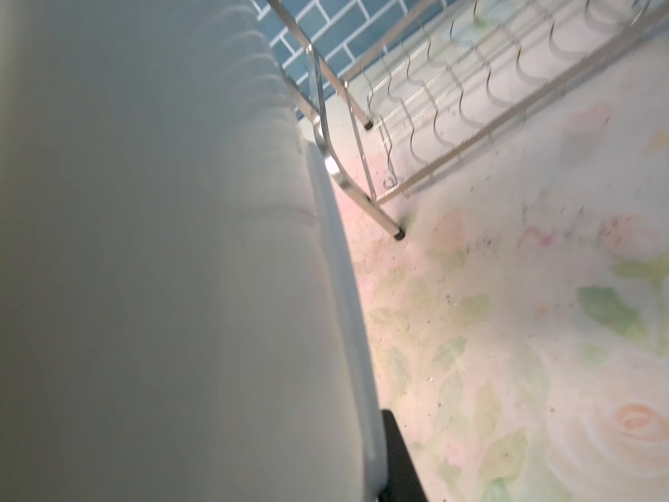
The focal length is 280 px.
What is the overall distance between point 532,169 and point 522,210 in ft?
0.151

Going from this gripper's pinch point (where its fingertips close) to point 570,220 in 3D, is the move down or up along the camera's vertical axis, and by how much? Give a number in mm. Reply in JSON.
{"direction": "up", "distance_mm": 81}

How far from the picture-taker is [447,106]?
1.301ft

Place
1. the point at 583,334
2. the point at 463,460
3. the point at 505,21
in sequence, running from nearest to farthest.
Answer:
the point at 583,334, the point at 463,460, the point at 505,21

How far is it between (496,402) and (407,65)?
19.43 inches

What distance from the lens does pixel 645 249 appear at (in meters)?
0.210

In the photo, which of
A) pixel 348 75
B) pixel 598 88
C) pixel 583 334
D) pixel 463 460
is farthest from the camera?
pixel 348 75

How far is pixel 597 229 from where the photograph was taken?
236 mm

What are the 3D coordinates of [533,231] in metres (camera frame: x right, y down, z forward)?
(0.201, -0.018, 0.269)

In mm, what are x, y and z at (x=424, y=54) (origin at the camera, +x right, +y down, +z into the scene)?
(152, -305, 469)

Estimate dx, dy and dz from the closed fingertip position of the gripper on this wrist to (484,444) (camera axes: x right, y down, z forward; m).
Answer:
(0.125, 0.106, 0.141)

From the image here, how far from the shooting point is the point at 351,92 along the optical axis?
571mm

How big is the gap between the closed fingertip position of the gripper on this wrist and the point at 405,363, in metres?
0.234

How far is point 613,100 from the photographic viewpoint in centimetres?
26.4

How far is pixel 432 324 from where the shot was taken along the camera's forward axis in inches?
11.91

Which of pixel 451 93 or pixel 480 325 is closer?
pixel 480 325

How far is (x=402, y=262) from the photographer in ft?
1.166

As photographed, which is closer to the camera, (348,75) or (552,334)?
(552,334)

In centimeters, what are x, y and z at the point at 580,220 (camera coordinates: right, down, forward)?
(23.1, -2.7, 24.6)

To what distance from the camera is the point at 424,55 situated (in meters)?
0.468

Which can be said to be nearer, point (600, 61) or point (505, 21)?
point (600, 61)

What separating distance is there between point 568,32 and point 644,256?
267 millimetres

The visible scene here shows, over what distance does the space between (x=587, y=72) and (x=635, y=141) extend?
0.099 m

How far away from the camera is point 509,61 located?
0.355 m

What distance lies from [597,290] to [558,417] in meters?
0.104

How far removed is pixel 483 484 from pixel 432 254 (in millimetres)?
211
